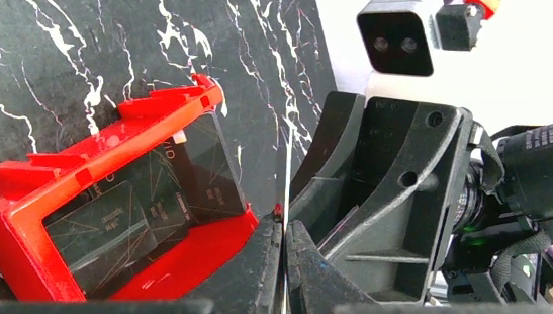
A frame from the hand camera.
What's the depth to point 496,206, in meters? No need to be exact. Approximately 0.28m.
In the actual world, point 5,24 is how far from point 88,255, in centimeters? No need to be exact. Approximately 14cm.
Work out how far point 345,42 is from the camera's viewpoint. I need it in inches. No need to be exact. Approximately 22in.
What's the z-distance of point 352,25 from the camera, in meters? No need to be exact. Approximately 0.56m.
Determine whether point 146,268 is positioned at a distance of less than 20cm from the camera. No.
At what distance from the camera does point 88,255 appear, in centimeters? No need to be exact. Approximately 27cm.
